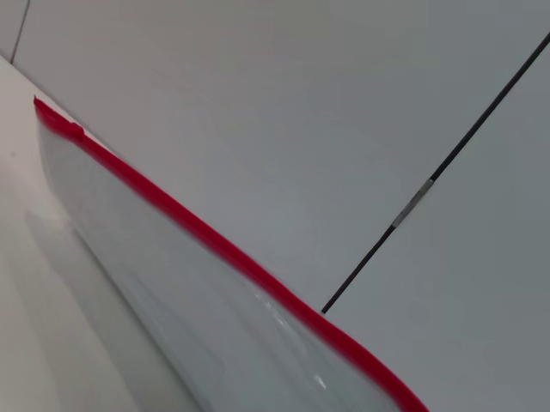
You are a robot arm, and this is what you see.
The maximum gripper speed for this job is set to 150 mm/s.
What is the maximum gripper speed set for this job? 150 mm/s.
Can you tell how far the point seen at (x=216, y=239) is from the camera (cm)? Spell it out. Forty-seven centimetres
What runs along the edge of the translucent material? A red strip.
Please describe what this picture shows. The picture shows a translucent item with a red strip along its edge, set against a pale grey surface crossed by thin dark lines.
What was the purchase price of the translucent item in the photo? The price of the item cannot be determined from the photo.
